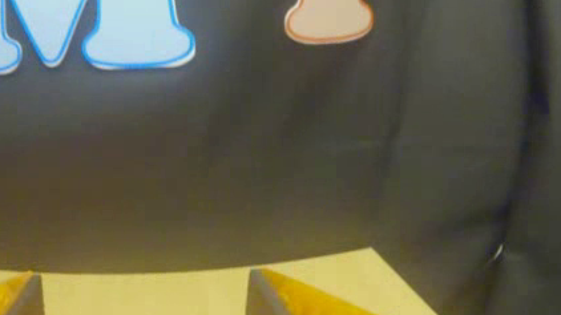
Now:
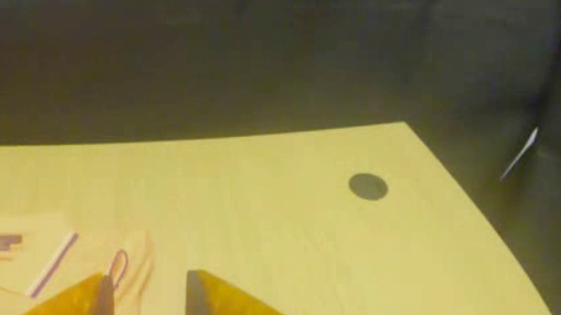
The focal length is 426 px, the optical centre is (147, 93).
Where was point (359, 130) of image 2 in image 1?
[326, 259]
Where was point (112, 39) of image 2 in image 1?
[91, 183]
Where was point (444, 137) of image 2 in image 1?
[411, 259]
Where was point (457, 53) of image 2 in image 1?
[421, 179]
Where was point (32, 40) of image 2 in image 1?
[19, 180]
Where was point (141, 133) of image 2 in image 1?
[117, 267]
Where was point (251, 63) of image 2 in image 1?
[219, 205]
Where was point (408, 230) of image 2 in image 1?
out of view
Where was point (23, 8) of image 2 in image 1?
[12, 151]
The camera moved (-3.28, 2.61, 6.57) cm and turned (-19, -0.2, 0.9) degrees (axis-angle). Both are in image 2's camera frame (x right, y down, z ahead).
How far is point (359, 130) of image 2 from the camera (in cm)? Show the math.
In image 1: (326, 259)
Lens distortion: too large to triangulate
Estimated depth: about 62.2 cm
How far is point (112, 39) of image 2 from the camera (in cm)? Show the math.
In image 1: (91, 183)
Lens distortion: too large to triangulate
Estimated depth: about 56.5 cm
